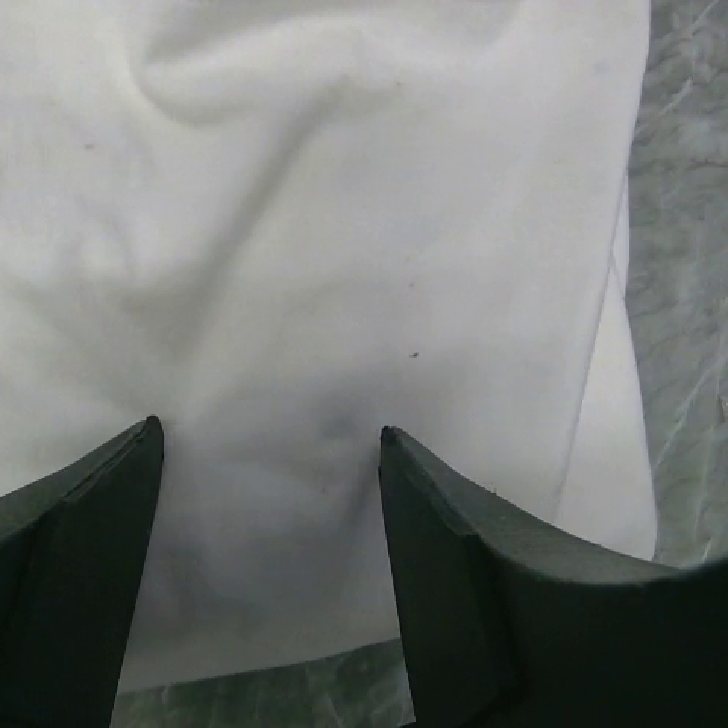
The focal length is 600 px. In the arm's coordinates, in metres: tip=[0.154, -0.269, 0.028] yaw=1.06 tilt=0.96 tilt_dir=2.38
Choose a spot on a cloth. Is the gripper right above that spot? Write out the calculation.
Cloth: pixel (285, 228)
Spot straight below the gripper: (258, 435)
Error right in the picture ≈ 0.007 m
Error up in the picture ≈ 0.055 m
Picture right, in the arm's axes = (cos(yaw), sin(yaw)) = (cos(1.06), sin(1.06)) = (0.489, 0.872)
Picture up, in the arm's axes = (-sin(yaw), cos(yaw)) = (-0.872, 0.489)
Move = error right × picture right + error up × picture up = 0.007 × (0.489, 0.872) + 0.055 × (-0.872, 0.489) = (-0.045, 0.033) m
Target = tip + move = (0.154, -0.269) + (-0.045, 0.033) = (0.109, -0.236) m
Length of the move = √((-0.045)² + 0.033²) = 0.056 m
Lined up (within 0.02 m)? 0.056 ≥ 0.02, so no
